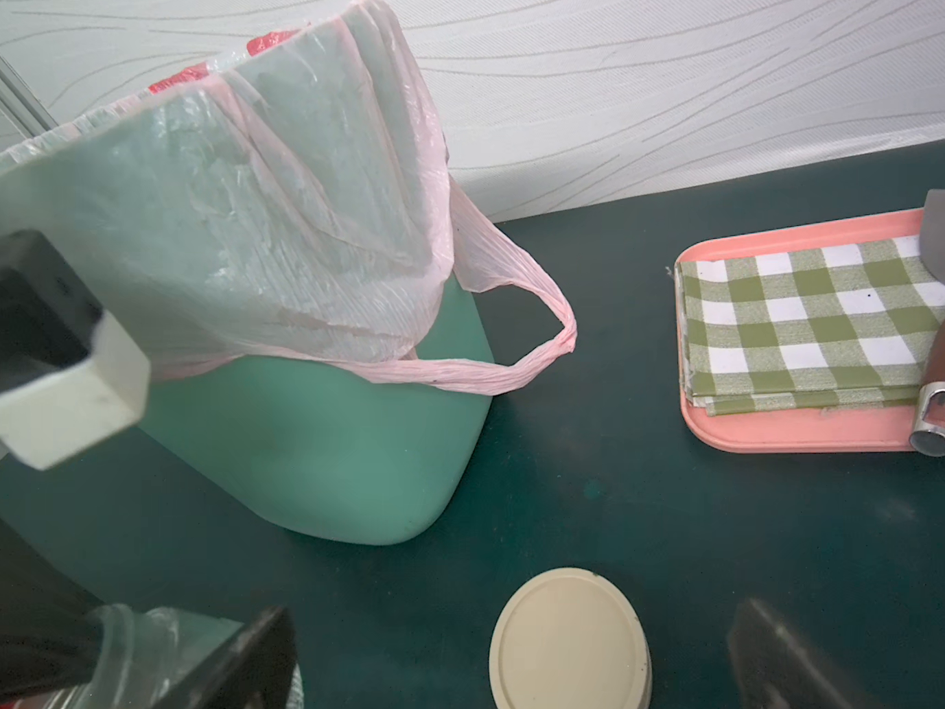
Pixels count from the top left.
jaw tips to the lid at pixel (567,662) forward along the approach axis = 8.2 centimetres
Aim at the lid at pixel (567,662) image vertical direction = Down
lateral correction for the lid at pixel (567,662) = Right 2.8 centimetres
